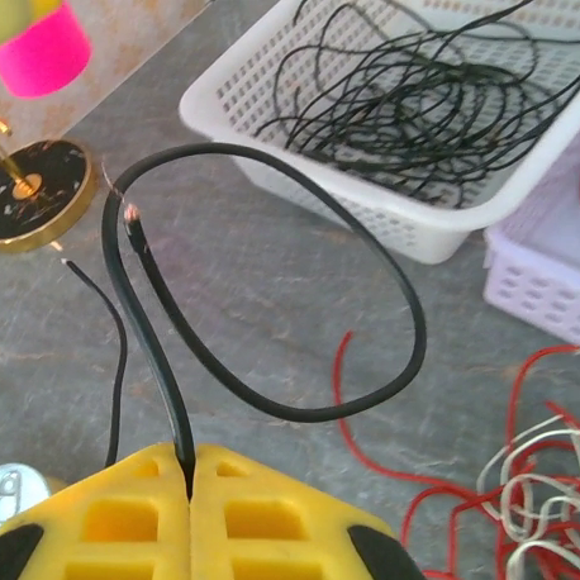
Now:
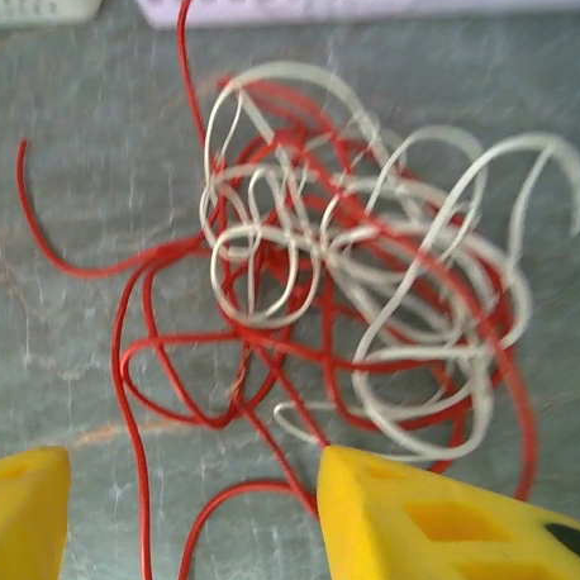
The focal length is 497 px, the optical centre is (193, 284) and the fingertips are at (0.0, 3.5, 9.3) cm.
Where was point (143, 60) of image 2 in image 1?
[466, 320]
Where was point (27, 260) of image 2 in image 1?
[322, 424]
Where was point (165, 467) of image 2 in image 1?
out of view
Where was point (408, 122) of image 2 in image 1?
out of view
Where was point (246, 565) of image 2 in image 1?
out of view
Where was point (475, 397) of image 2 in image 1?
out of view
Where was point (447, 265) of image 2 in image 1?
out of view
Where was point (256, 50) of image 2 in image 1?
[567, 365]
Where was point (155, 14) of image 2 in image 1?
[494, 297]
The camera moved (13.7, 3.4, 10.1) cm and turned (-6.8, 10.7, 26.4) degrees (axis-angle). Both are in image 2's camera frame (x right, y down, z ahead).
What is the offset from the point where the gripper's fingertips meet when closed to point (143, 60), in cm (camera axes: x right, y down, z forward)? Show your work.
In image 1: (466, 320)
Lens distortion: small
With the camera's turn undone = (466, 320) rotated by (6.8, -10.7, -26.4) degrees = (336, 166)
Parallax in x = 336 - 143 = 193 px
Pixels from centre = 336 - 193 = 143 px
Depth = (focal length × move right - pixels from centre × move ahead) / parallax = (497 × 13.7 - 143 × 10.1) / 193 = (6808.9 - 1444.3) / 193 = 5364.6 / 193 = 27.8 cm
Right of the camera ≈ -2.8 cm
Down from the camera ≈ -12.7 cm
Offset = (right, down, depth) - fingertips = (-2.8, -12.7, 27.8) - (0.0, 3.5, 9.3) = (-2.8, -16.2, 18.5) cm
Is that point where the fingertips would close? no
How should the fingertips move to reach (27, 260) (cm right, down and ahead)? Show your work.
In image 1: (322, 424)
Lens distortion: small
With the camera's turn undone = (322, 424) rotated by (6.8, -10.7, -26.4) degrees = (260, 313)
Parallax in x = 260 - 27 = 233 px
Pixels from centre = 260 - 193 = 67 px
Depth = (focal length × move right - pixels from centre × move ahead) / parallax = (497 × 13.7 - 67 × 10.1) / 233 = (6808.9 - 676.7) / 233 = 6132.2 / 233 = 26.3 cm
Right of the camera = (x - centre x) × depth / focal length = (27 - 193) × 26.3 / 497 = -8.8 cm
Down from the camera = (y - centre y) × depth / focal length = (260 - 284) × 26.3 / 497 = -1.3 cm
Offset = (right, down, depth) - fingertips = (-8.8, -1.3, 26.3) - (0.0, 3.5, 9.3) = (-8.8, -4.8, 17.0) cm
Is that point where the fingertips would close? no
